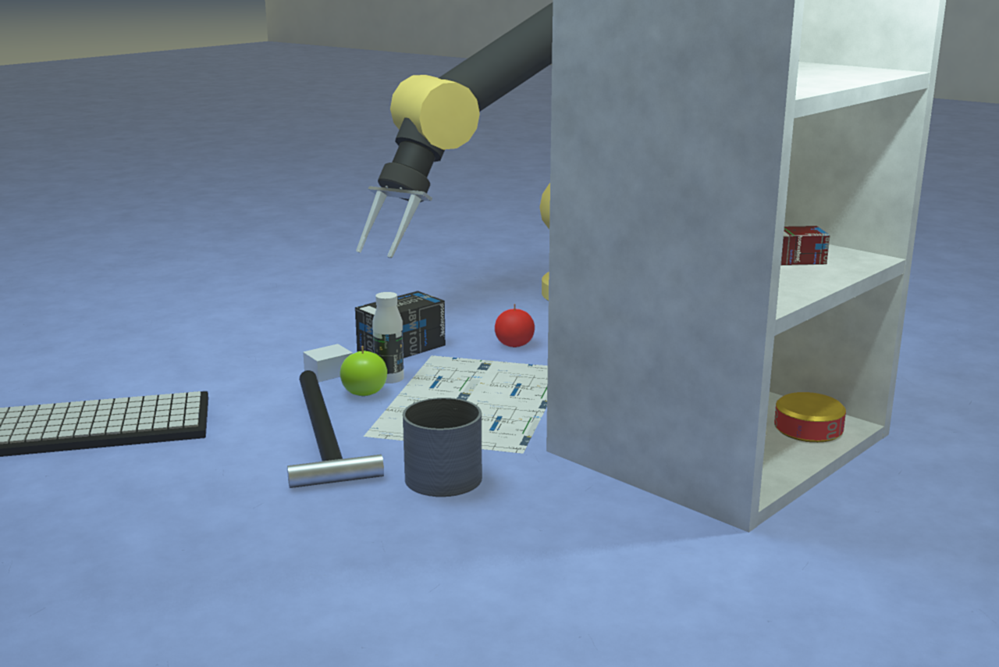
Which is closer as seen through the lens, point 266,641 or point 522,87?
point 266,641

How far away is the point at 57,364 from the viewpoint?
164.9cm

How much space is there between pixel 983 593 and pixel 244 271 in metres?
1.457

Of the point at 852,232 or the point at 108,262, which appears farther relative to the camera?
the point at 108,262

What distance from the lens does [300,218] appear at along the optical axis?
2499 millimetres

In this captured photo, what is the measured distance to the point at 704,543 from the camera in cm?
116.1

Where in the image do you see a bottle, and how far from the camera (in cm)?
(389, 336), 155.2 cm

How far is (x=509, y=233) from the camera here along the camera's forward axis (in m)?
2.366

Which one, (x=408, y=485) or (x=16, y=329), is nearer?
(x=408, y=485)

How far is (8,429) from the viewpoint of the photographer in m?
1.389

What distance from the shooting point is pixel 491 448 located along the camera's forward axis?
137.5 centimetres

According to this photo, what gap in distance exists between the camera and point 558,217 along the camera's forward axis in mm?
1258

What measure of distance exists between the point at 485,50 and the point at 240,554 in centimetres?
95.8

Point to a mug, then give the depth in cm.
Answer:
(442, 449), 123.7 cm

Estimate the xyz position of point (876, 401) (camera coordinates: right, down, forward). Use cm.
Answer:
(47.9, 8.7, 139.5)

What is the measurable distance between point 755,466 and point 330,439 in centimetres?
51.1

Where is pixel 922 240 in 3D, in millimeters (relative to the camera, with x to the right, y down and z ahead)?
(892, -196, 2314)

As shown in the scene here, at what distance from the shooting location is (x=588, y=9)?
45.51 inches

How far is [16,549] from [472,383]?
25.62 inches
